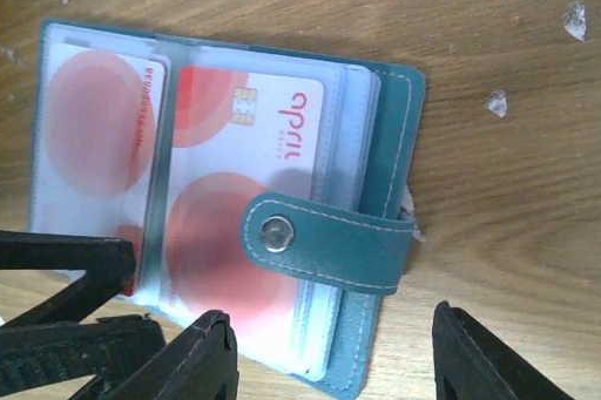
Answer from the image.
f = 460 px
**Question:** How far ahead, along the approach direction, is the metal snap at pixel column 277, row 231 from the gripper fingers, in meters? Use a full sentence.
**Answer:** Ignoring sideways offset, the metal snap at pixel column 277, row 231 is ahead of the fingertips along the gripper's axis by 0.033 meters.

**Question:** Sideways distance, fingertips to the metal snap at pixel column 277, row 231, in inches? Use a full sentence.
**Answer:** The left/right gap between the gripper fingers and the metal snap at pixel column 277, row 231 measures 0.6 inches to the left.

